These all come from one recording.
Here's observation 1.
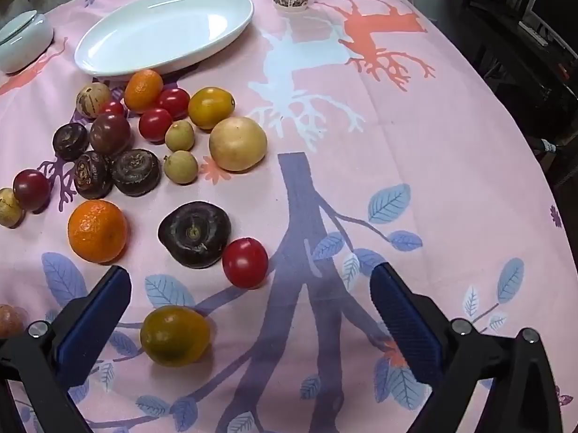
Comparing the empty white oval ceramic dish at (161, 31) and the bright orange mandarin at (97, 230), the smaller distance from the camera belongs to the bright orange mandarin.
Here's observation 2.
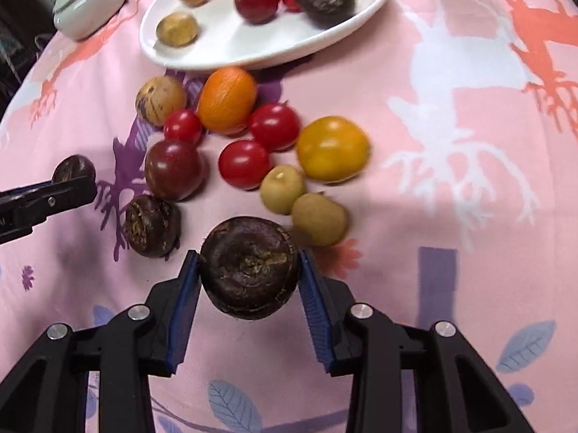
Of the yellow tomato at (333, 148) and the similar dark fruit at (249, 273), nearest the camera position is the similar dark fruit.
